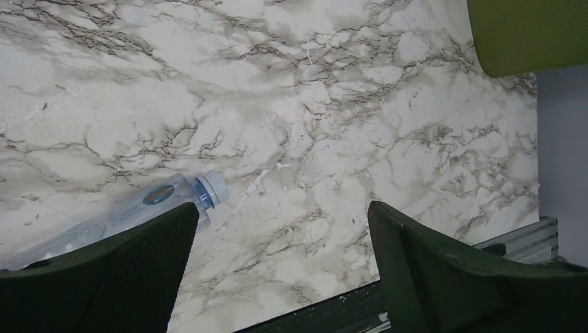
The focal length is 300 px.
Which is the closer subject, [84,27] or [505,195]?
[84,27]

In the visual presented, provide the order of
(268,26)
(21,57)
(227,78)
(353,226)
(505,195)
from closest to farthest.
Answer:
(21,57), (227,78), (268,26), (353,226), (505,195)

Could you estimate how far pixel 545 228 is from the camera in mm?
661

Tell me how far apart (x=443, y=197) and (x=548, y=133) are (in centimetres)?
37.1

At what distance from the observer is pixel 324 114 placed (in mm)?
375

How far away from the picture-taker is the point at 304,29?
1.172 ft

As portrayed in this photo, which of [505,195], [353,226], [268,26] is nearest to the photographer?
[268,26]

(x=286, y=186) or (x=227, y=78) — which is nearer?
(x=227, y=78)

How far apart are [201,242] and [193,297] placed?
5.7cm

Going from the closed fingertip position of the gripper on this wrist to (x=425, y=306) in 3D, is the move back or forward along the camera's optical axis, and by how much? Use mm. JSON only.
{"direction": "back", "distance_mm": 62}

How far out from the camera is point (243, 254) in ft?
1.078

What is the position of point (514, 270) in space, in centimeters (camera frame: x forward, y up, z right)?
(6.5, -2.2, 4.7)

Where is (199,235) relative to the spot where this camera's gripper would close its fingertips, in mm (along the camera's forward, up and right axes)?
(156, -48, -92)

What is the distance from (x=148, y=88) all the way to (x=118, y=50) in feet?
0.128

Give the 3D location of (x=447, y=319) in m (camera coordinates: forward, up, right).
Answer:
(0.075, -0.037, 0.038)

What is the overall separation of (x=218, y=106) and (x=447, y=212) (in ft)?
1.331

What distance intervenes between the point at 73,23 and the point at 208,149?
0.499 feet

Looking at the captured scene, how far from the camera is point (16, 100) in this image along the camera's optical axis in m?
0.234

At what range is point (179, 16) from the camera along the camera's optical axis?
0.953 feet

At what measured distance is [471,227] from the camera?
534 mm

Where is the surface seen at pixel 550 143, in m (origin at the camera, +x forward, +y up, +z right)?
(0.654, 0.060, 0.560)

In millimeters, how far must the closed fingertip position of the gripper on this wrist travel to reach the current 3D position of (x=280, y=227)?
206

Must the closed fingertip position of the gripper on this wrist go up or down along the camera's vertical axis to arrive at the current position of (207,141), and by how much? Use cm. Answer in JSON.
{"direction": "up", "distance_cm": 4.8}

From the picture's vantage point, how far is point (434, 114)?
477 millimetres

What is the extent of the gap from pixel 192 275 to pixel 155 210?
0.077m

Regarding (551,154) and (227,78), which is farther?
(551,154)

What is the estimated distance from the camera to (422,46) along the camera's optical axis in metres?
0.459
